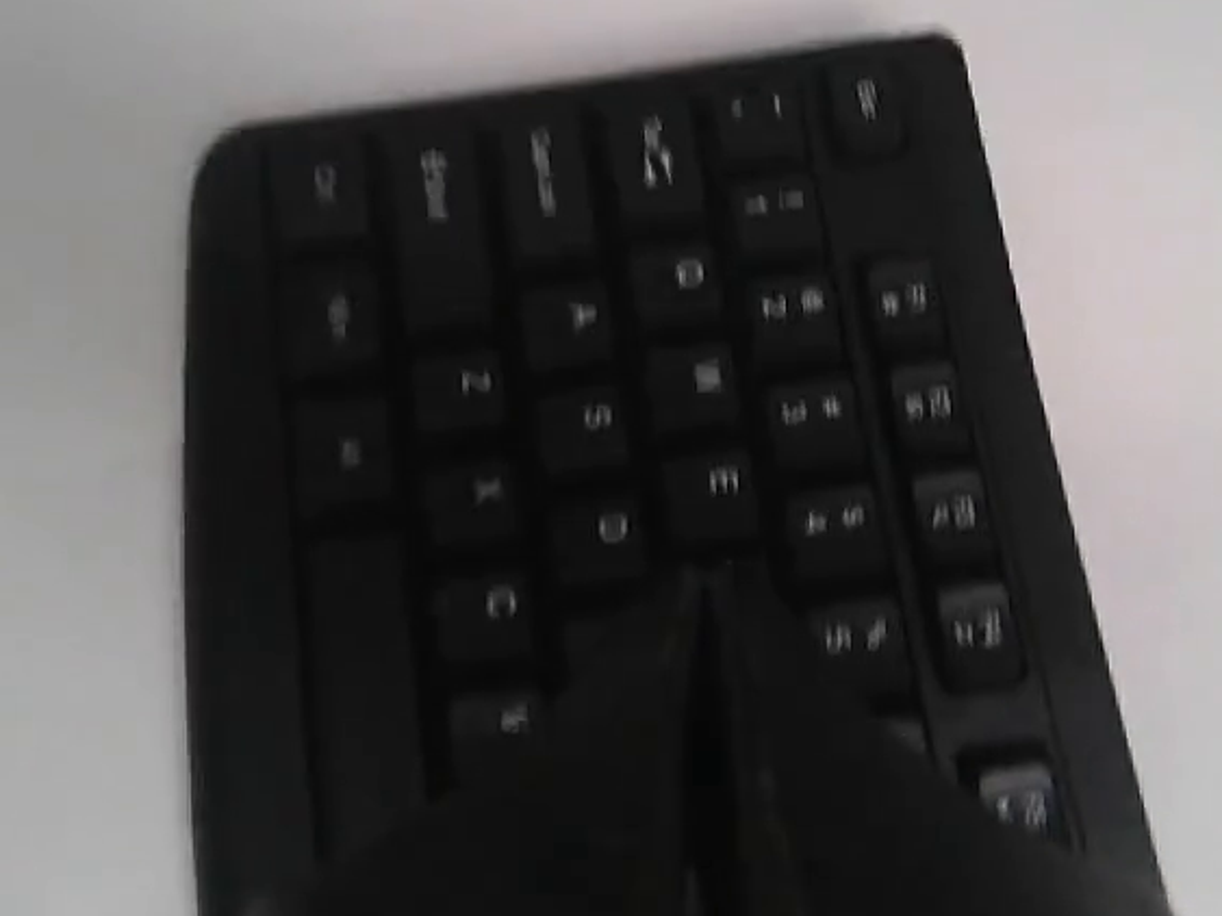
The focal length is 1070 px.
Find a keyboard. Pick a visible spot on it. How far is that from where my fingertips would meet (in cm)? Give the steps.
Where the fingertips would meet: pixel (704, 700), depth ≈ 12.0 cm
Keyboard: pixel (370, 467), depth ≈ 17.3 cm
Ahead = object depth − fingertip depth = 17.3 − 12.0 = 5.3 cm
Right of the fingertips ≈ -5.3 cm
Down from the fingertips ≈ -2.3 cm
Total distance = √(ahead² + right² + down²) = √(5.3² + (-5.3)² + (-2.3)²) = 7.8 cm
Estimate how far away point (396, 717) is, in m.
0.165
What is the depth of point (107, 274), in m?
0.198
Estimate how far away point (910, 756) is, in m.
0.077
